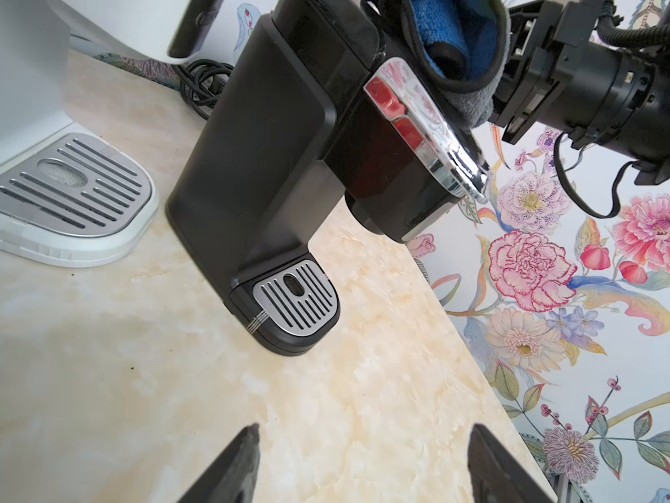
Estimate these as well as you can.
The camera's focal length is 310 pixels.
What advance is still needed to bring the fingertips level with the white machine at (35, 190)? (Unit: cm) Approx. 14.7cm.
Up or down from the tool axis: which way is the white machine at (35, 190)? Go up.
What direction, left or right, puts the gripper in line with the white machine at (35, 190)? From what I can see, left.
